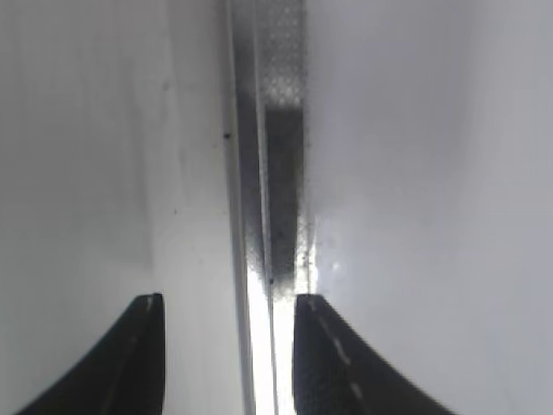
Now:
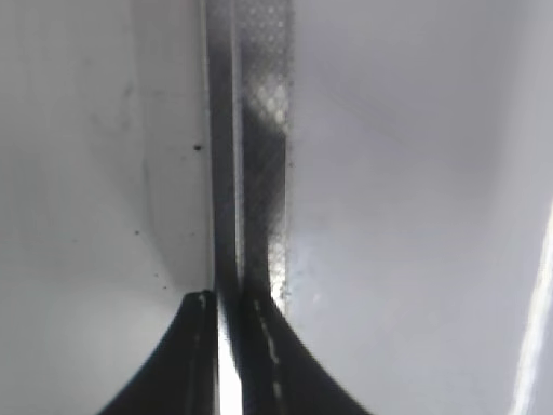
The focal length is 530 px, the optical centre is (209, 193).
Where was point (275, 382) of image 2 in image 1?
on the gripper
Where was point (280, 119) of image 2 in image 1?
[297, 105]
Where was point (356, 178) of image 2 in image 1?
[368, 161]
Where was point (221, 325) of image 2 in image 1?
[249, 295]
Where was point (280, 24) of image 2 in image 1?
[295, 22]
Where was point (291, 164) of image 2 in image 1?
[309, 149]
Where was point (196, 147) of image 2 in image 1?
[225, 135]
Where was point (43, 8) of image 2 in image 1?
[96, 18]
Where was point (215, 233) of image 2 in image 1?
[243, 212]
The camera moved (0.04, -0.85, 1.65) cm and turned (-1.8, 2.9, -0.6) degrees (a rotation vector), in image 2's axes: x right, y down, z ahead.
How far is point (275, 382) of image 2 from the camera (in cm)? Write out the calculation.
Same point in image 1: it moves with the camera, so can't triangulate
Estimated depth ≈ 8.1 cm
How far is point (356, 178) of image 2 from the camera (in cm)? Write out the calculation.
Same point in image 1: (368, 161)
Lens distortion: small
Without the rotation = (368, 161) rotated by (1.8, -2.9, 0.6) degrees = (340, 146)
Disparity in y = 146 - 178 = -32 px
Pixels from centre = 146 - 193 = -47 px
Depth = (focal length * move down - pixels from centre * move ahead) / disparity = (530 * (-0.85) - (-47) * 1.65) / (-32) = (-450.5 - (-77.55)) / (-32) = -372.95 / (-32) = 11.7 cm
